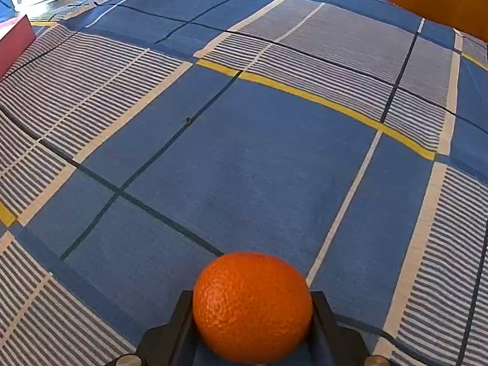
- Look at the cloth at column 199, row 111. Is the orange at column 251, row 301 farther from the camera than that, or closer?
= closer
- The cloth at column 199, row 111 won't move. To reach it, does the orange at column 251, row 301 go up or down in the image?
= up
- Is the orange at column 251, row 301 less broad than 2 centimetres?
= no
